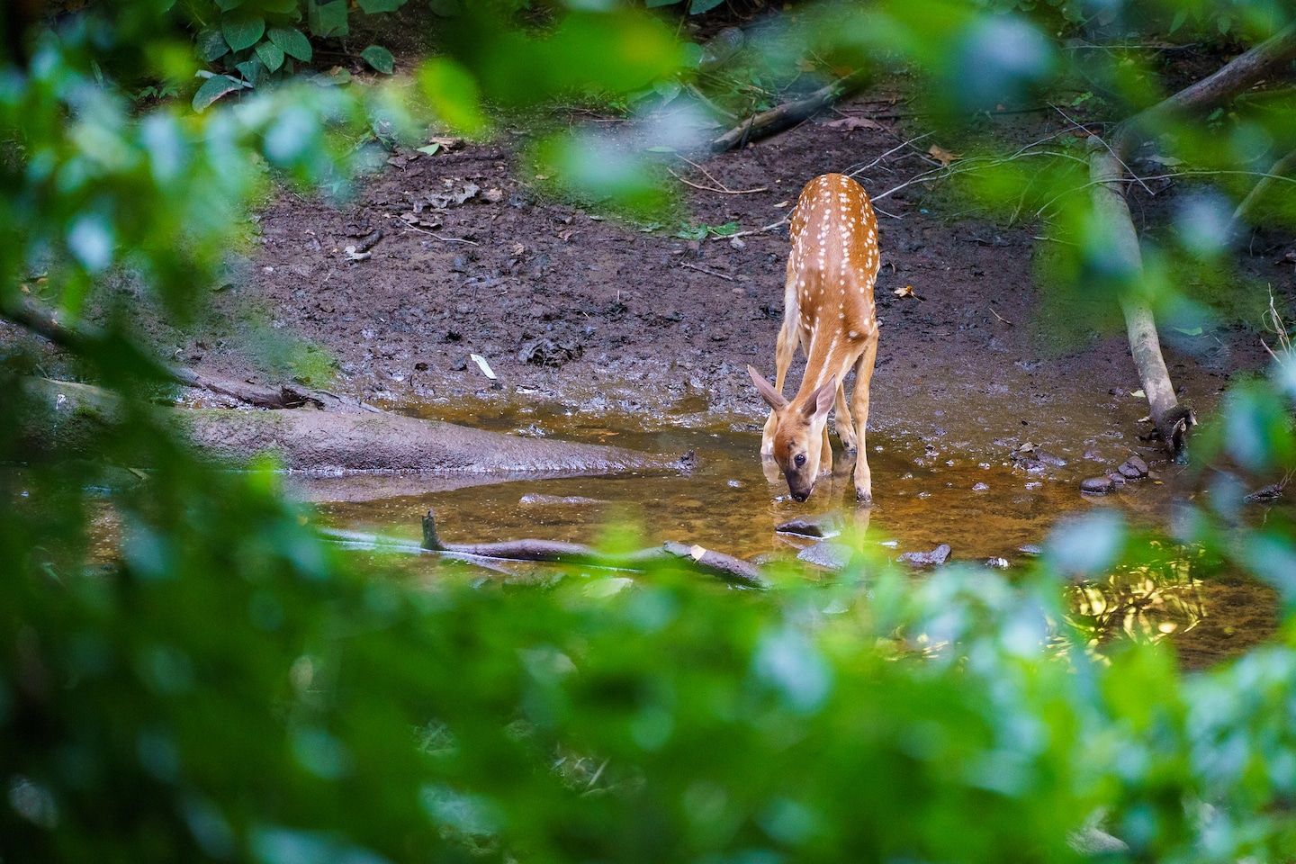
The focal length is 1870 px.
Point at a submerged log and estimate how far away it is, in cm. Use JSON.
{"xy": [329, 441], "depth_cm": 361.8}
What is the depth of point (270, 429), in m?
3.59
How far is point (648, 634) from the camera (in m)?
1.59
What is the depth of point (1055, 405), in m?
4.09
